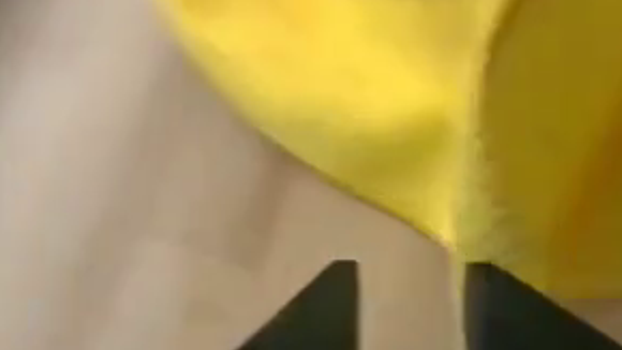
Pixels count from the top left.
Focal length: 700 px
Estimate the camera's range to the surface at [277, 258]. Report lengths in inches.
9

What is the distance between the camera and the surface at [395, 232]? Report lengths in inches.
9

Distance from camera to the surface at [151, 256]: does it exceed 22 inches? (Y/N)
N.

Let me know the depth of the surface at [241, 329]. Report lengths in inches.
9

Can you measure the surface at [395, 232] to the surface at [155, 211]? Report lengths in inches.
3

